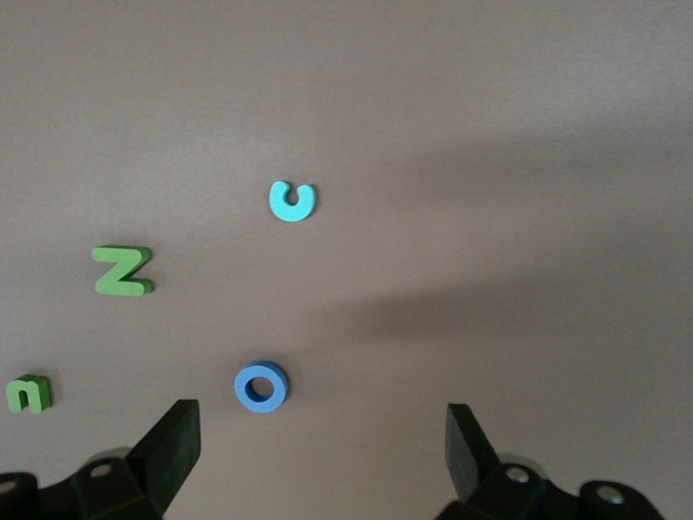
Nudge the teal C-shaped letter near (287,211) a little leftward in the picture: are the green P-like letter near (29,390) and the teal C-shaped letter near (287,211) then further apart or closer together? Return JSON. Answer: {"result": "closer together"}
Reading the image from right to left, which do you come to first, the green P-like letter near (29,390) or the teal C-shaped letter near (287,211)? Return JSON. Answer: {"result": "the teal C-shaped letter"}
